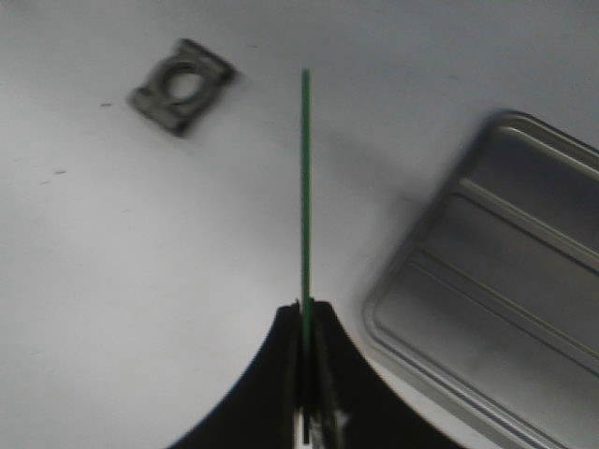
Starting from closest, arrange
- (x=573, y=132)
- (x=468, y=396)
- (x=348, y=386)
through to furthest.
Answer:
(x=348, y=386) < (x=468, y=396) < (x=573, y=132)

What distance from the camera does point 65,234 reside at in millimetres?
262

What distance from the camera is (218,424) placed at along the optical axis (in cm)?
6.7

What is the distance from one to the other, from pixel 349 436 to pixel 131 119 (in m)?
0.26

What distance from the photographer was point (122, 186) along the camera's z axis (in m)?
0.27

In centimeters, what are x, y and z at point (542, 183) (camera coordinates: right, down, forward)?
(13.2, -1.6, 24.9)

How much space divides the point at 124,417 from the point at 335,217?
147mm

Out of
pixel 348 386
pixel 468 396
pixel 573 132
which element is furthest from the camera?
pixel 573 132

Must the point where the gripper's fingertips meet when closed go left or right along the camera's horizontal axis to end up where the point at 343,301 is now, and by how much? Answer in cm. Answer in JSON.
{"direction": "right", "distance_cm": 2.1}

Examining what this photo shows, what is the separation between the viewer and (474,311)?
0.23 meters

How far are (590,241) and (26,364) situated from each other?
297 mm

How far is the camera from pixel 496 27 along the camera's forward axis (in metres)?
0.28

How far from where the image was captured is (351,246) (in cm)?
25.0

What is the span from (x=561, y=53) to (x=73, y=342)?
320mm

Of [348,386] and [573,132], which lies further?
[573,132]

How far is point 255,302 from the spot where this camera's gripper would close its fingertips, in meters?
0.13

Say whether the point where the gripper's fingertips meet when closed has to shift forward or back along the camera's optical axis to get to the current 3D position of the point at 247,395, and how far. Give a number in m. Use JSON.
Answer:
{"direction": "back", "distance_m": 0.041}

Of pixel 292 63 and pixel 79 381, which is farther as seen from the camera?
pixel 292 63

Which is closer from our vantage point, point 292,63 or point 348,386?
point 348,386

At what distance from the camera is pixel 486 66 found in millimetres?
277

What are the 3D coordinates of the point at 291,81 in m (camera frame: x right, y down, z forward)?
(-0.003, -0.081, 0.284)

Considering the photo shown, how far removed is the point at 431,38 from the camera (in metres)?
0.29

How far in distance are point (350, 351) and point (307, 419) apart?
0.093 ft

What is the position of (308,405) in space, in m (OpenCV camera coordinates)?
(0.003, 0.043, 0.104)

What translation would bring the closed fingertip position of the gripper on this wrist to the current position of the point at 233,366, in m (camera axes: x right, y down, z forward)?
(-0.035, 0.045, 0.118)

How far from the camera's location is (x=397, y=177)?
260 millimetres
